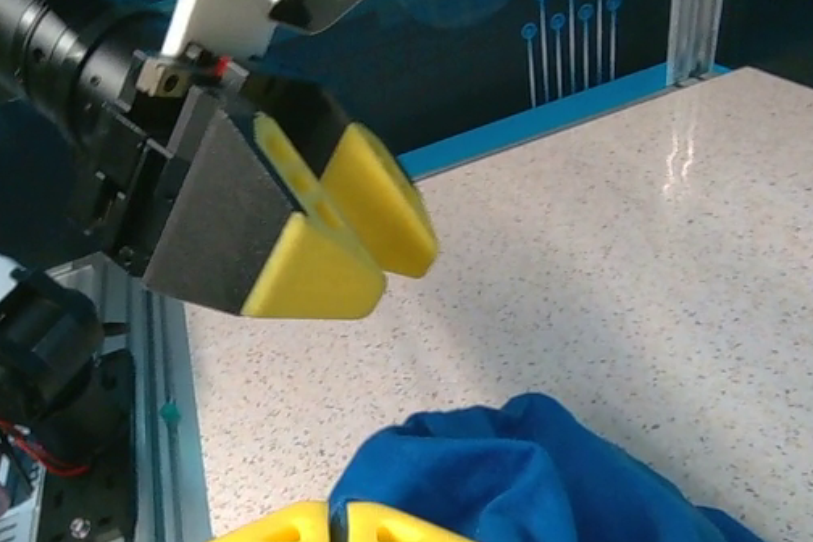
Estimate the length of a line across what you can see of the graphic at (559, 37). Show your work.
True size ≈ 12.1 cm
Edges: (526, 48), (617, 18)
Size in pixels = √((617 − 526)² + (48 − 18)²) = 96 px
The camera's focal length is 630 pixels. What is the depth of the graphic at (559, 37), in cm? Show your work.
Distance from the camera = focal length × true size ÷ size in pixels = 630 × 12.1 ÷ 96 = 79.4 cm
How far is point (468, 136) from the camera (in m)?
0.79
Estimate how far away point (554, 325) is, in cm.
49.2
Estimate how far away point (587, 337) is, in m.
0.47
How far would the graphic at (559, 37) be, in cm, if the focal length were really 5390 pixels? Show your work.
Distance from the camera = focal length × true size ÷ size in pixels = 5390 × 12.1 ÷ 96 = 679.4 cm
